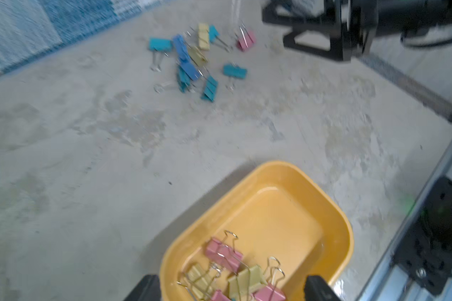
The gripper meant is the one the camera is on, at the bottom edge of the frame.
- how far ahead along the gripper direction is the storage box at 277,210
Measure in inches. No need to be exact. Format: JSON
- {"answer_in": 9}
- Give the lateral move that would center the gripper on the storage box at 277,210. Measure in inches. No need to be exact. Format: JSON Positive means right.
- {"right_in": 3}
